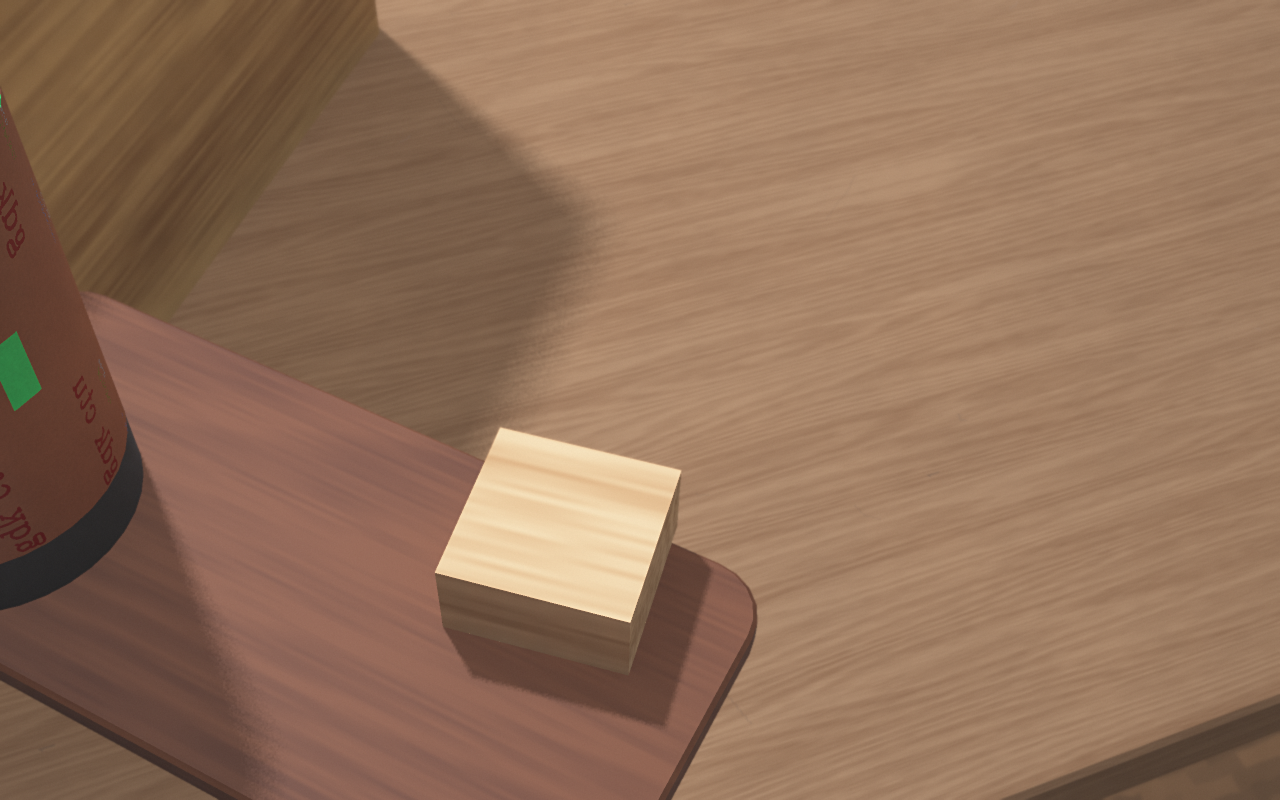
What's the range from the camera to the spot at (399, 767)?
27.7 centimetres

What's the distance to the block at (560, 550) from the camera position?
28.6 centimetres

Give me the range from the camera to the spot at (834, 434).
51.8 centimetres

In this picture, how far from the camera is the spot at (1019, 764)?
43.6 centimetres

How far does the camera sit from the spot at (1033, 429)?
52.2 centimetres

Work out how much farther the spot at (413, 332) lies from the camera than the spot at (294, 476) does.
22.4 centimetres

